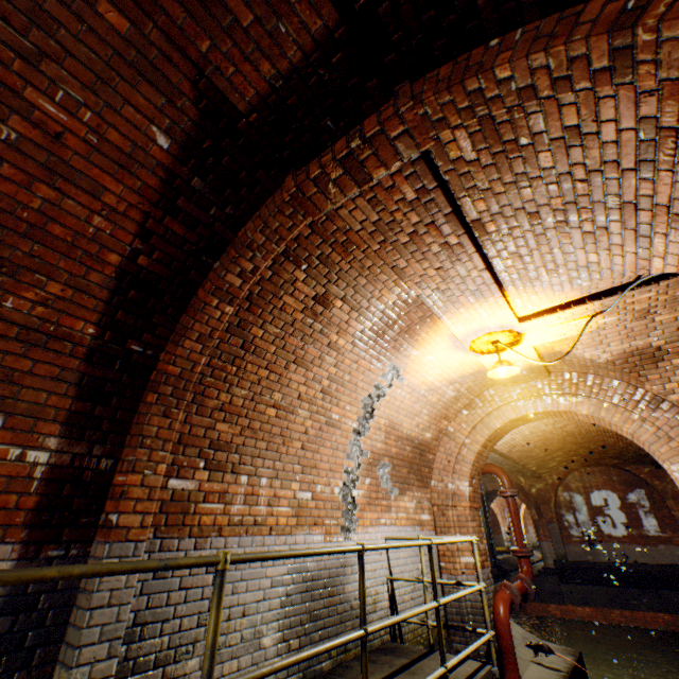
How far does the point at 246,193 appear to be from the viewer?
2.76 m

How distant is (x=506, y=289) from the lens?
4090 millimetres

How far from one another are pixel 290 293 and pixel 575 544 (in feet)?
67.0

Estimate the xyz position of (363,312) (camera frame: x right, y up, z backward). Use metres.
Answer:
(0.29, 0.33, -4.16)

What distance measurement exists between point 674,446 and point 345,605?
5261 millimetres

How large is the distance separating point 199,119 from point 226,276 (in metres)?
1.12

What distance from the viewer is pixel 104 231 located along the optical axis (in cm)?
247

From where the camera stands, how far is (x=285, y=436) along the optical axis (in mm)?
4039

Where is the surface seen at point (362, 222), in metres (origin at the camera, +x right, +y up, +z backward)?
(0.20, 1.05, -3.04)

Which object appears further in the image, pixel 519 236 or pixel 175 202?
pixel 519 236

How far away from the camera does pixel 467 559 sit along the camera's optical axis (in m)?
6.14

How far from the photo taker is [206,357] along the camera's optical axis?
9.91 ft

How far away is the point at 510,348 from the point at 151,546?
4.72m

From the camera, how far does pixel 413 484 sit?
629 centimetres

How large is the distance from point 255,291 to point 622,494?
20.7 m

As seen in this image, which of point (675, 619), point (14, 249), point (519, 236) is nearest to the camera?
point (14, 249)

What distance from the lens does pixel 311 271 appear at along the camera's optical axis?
11.4 ft

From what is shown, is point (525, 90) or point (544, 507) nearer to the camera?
point (525, 90)

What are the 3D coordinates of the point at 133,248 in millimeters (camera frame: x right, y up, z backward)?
(-1588, 698, -2613)

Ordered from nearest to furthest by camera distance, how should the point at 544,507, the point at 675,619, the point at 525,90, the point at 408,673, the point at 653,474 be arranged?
the point at 525,90 → the point at 408,673 → the point at 675,619 → the point at 653,474 → the point at 544,507

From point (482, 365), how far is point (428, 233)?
3614mm

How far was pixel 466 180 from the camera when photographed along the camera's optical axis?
2775 mm

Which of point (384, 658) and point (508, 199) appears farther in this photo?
point (384, 658)
